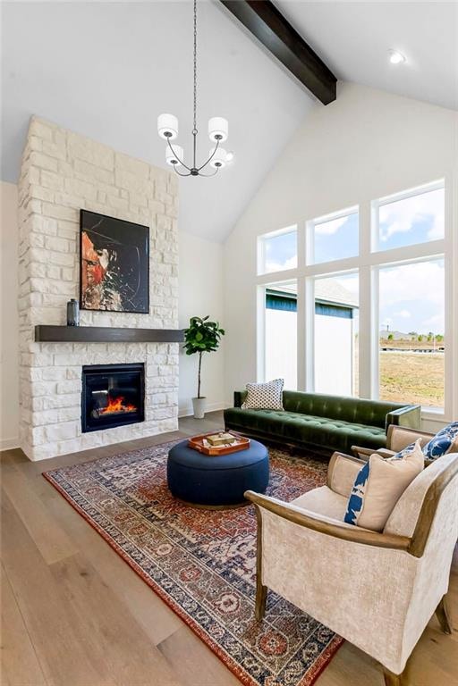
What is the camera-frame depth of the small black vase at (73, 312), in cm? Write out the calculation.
Edges: (72, 298), (72, 326)
Actual span parallel to the image plane ≈ 33.0 cm
Apparent span = 326 - 298 = 28 px
Focal length ≈ 340 px
Depth = focal length * actual span / apparent span = 340 * 33.0 / 28 = 400.7 cm
